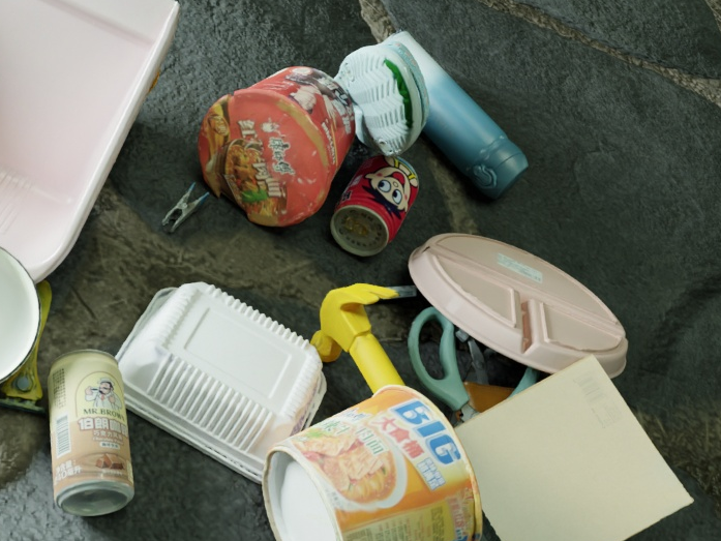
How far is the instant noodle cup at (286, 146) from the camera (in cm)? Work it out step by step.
Edges: (286, 67), (286, 227)
True size across the line of sight ≈ 15.5 cm
Size in the image = 227 - 67 = 160 px
Focal length ≈ 950 px
Depth = focal length · true size / size in the image = 950 · 15.5 / 160 = 92.0 cm
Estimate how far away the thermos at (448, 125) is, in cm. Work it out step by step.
Edges: (384, 41), (515, 181)
True size across the line of sight ≈ 21.7 cm
Size in the image = √((515 - 384)² + (181 - 41)²) = 192 px
Depth = focal length · true size / size in the image = 950 · 21.7 / 192 = 107.4 cm
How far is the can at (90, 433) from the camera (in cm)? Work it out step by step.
Edges: (84, 350), (95, 515)
True size across the line of sight ≈ 12.5 cm
Size in the image = √((95 - 84)² + (515 - 350)²) = 165 px
Depth = focal length · true size / size in the image = 950 · 12.5 / 165 = 72.0 cm
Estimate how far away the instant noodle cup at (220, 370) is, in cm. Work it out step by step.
Edges: (135, 324), (309, 425)
True size across the line of sight ≈ 16.8 cm
Size in the image = √((309 - 135)² + (425 - 324)²) = 201 px
Depth = focal length · true size / size in the image = 950 · 16.8 / 201 = 79.4 cm
